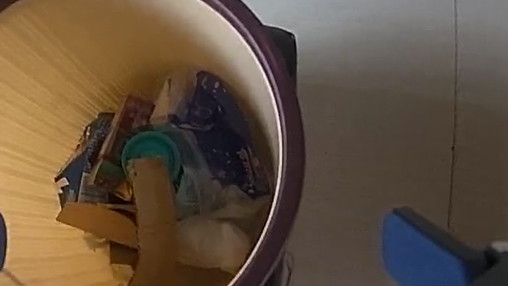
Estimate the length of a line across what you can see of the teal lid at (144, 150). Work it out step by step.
Actual size ≈ 5.1 cm
Opposite edges: (125, 144), (181, 162)
Size in the image = √((181 − 125)² + (162 − 144)²) = 59 px
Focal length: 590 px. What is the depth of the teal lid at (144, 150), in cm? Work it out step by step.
Depth = focal length × actual size / size in the image = 590 × 5.1 / 59 = 51.0 cm
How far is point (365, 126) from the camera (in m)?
0.791
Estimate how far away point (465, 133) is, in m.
0.766
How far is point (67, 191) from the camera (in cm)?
51.3
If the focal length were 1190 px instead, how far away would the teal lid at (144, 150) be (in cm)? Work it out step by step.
Depth = focal length × actual size / size in the image = 1190 × 5.1 / 59 = 102.9 cm
